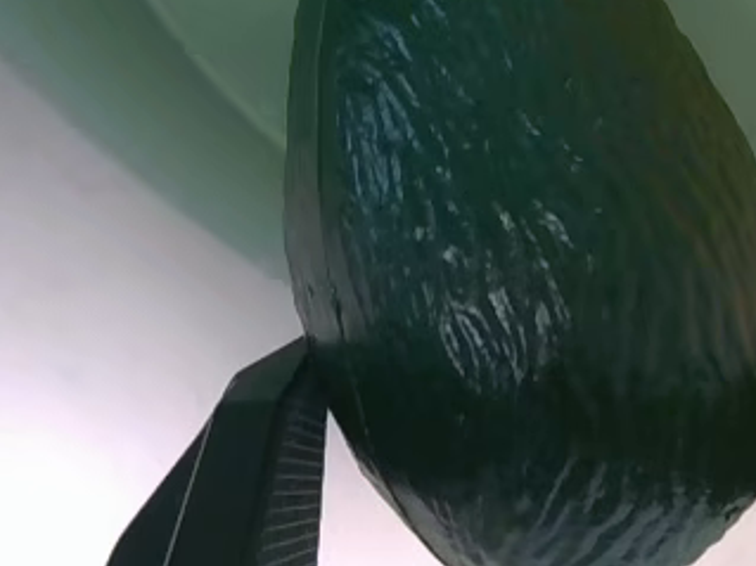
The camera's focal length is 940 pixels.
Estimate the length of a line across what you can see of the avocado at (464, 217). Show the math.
Real size ~ 5.5 cm
Endpoints: (298, 301), (717, 91)
Apparent size = sqrt((717 - 298)**2 + (301 - 91)**2) = 469 px
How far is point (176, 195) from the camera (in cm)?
14.8
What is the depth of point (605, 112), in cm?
9.6
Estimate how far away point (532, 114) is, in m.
0.10
